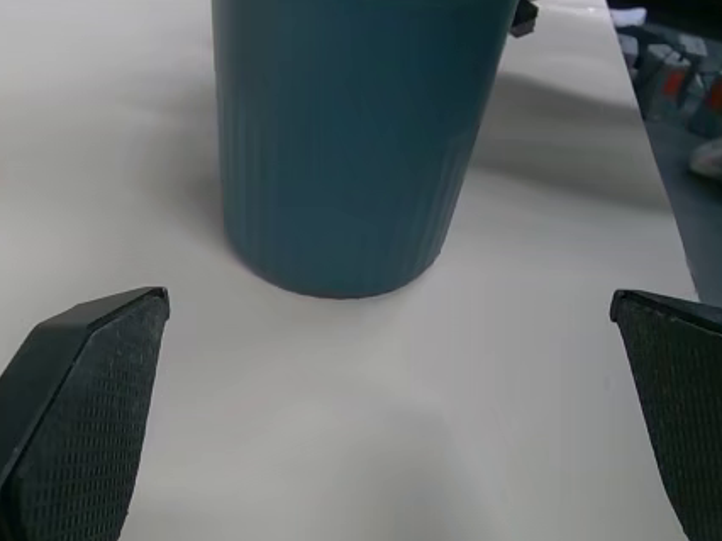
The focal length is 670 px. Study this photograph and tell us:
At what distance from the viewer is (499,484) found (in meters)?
0.16

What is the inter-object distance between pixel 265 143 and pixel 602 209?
0.14 metres

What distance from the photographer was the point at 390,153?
167 millimetres

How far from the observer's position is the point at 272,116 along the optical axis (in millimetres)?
163

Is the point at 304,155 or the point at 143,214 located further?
the point at 143,214

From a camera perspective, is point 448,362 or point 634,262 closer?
point 448,362

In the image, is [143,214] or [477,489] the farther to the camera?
[143,214]

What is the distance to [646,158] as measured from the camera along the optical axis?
28.8 cm

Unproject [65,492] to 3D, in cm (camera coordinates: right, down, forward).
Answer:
(-3.0, 2.2, 6.6)

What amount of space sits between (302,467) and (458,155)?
9.1cm

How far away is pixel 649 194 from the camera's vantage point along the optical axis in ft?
0.88

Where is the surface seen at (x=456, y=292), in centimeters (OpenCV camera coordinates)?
(3.0, 0.7, 21.2)

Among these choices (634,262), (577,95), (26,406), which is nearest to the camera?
(26,406)

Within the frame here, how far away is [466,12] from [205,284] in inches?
4.23

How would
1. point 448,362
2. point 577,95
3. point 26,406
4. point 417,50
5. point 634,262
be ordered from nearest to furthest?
point 26,406
point 417,50
point 448,362
point 634,262
point 577,95

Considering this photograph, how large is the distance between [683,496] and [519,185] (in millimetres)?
186

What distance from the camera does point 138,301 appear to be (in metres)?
0.09

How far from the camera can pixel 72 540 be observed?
6.7 cm

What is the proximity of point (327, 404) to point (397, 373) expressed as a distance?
0.02 m

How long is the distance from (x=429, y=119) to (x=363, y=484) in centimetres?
8.9

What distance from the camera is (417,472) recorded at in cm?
16.1

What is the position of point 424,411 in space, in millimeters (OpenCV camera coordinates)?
(16, 37, 176)

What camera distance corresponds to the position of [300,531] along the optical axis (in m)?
0.14
